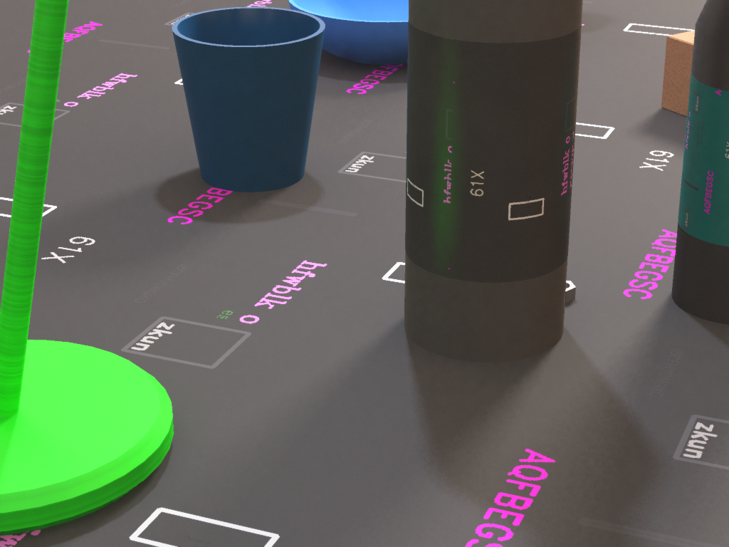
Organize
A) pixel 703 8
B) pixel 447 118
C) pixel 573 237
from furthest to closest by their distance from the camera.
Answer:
pixel 573 237
pixel 703 8
pixel 447 118

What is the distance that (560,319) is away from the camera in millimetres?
750

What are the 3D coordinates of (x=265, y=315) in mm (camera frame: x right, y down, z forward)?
(-48, 21, 779)

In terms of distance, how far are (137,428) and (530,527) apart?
160 mm

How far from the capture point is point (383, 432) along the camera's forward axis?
2.214 feet

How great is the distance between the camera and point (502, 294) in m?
0.721

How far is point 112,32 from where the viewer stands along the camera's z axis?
4.095ft

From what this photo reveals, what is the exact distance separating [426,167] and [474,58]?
2.30 inches

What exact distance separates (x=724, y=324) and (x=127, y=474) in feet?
1.015

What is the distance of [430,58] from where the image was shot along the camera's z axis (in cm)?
69.0

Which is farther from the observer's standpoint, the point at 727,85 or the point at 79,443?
the point at 727,85

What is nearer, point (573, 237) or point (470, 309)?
point (470, 309)

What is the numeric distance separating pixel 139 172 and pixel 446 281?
29.9cm

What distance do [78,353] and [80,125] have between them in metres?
0.369

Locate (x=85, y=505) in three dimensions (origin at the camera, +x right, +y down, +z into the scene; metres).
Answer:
(-0.106, 0.088, 0.608)

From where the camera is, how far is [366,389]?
0.710m

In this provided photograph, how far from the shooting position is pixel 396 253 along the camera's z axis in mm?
850

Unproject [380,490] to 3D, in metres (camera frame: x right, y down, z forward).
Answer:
(0.006, 0.085, 0.633)

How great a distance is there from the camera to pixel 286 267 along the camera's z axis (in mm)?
833

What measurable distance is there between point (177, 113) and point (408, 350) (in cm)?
37.8

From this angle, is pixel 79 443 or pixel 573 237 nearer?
pixel 79 443

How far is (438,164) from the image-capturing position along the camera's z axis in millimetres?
705

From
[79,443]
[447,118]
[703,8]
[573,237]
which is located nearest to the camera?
[79,443]
